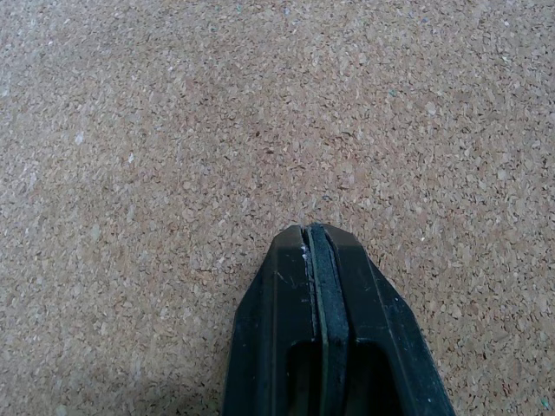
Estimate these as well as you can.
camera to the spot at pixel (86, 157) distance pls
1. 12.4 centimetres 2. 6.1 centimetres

1. 12.4 centimetres

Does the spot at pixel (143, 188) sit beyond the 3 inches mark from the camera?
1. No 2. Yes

2. Yes

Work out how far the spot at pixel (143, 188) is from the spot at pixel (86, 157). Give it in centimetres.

2.8 centimetres

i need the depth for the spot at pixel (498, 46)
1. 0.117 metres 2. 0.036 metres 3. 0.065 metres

1. 0.117 metres

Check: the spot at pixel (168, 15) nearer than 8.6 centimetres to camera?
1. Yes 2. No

2. No

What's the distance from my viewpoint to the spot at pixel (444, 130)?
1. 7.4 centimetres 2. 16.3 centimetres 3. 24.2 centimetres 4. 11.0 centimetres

4. 11.0 centimetres

